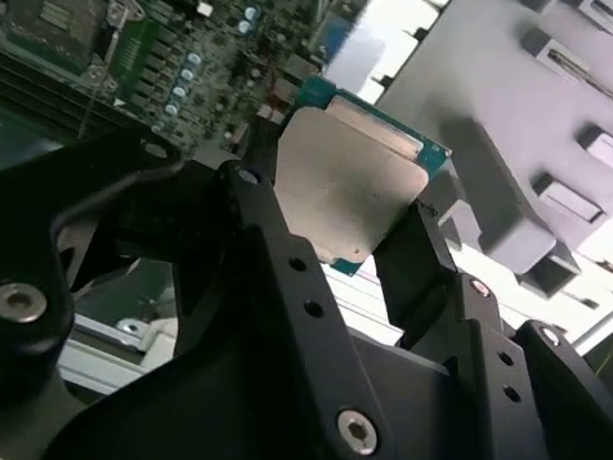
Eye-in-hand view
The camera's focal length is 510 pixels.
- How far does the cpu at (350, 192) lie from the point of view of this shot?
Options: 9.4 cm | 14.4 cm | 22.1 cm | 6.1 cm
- 14.4 cm
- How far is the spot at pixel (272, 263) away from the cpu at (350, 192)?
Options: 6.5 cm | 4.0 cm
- 6.5 cm
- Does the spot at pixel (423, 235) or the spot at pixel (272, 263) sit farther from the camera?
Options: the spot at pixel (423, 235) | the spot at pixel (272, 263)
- the spot at pixel (423, 235)
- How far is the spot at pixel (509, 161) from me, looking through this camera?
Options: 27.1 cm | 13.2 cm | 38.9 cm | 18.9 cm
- 38.9 cm
